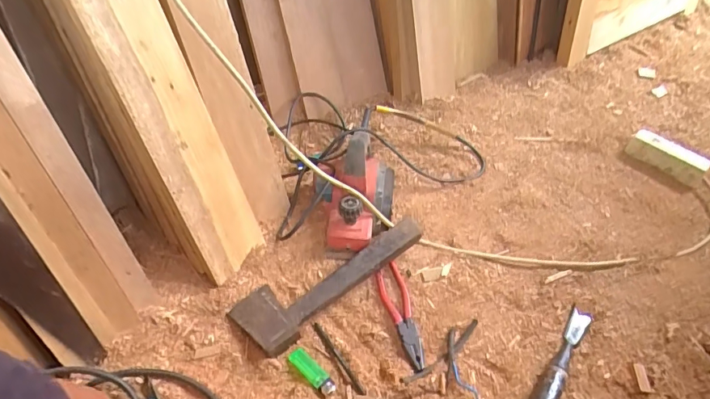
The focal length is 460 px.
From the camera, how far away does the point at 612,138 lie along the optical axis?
1.117 metres

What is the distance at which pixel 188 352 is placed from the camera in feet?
2.277

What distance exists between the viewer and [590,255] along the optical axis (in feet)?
2.763

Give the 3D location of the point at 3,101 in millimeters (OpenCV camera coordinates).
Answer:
(-389, -109, 507)

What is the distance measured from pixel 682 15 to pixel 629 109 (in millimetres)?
816

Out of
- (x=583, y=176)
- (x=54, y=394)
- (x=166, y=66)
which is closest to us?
(x=54, y=394)

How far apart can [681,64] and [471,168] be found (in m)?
0.964

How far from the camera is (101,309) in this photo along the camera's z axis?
0.655 meters

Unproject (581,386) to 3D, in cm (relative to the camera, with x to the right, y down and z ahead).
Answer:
(33.1, 27.4, 67.0)

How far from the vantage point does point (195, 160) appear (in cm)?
70.0

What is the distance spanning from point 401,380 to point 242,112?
485 millimetres

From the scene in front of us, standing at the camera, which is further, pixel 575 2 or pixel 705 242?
pixel 575 2

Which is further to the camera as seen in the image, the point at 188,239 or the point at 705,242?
the point at 705,242

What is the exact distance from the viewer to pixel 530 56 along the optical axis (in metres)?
1.383

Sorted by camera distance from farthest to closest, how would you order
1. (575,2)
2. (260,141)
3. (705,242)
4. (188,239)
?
(575,2) > (705,242) > (260,141) > (188,239)

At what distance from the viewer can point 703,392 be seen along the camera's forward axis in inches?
26.90

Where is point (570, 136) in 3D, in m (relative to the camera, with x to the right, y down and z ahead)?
(0.525, -0.153, 1.114)

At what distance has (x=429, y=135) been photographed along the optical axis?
42.55 inches

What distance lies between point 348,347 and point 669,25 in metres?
1.736

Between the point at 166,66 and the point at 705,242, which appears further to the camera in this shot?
the point at 705,242

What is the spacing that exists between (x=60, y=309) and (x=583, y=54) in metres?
1.472

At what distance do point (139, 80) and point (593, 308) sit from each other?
0.781 metres

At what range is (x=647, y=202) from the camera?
3.158ft
